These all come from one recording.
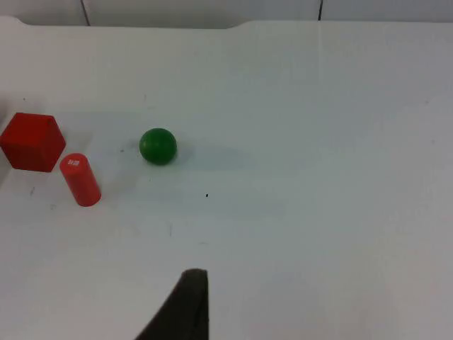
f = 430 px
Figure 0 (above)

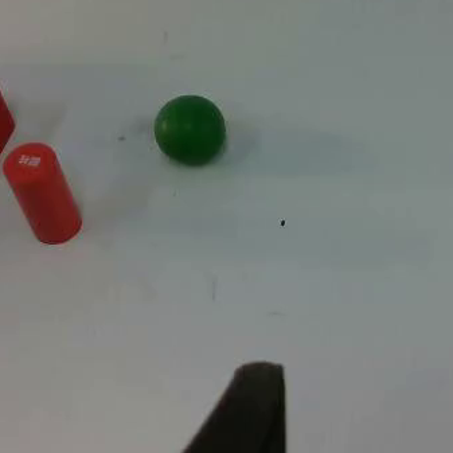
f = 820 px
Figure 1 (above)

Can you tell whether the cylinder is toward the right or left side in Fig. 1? Left.
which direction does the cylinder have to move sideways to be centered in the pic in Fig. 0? Right.
